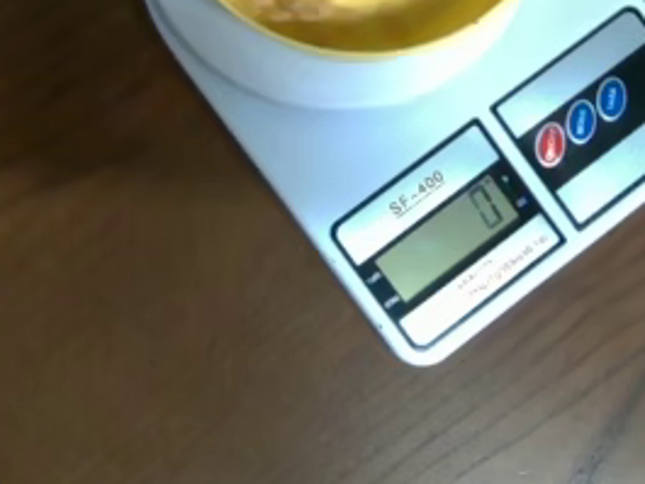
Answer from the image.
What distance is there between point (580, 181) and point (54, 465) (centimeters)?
21.7
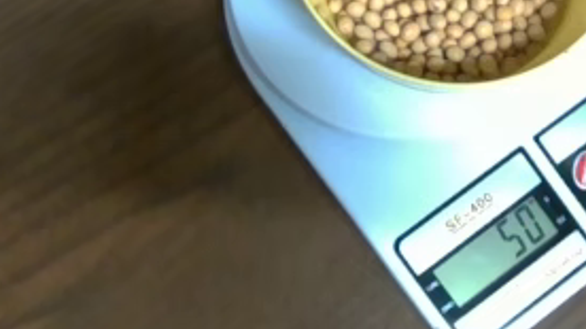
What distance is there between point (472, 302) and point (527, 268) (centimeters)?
2.7
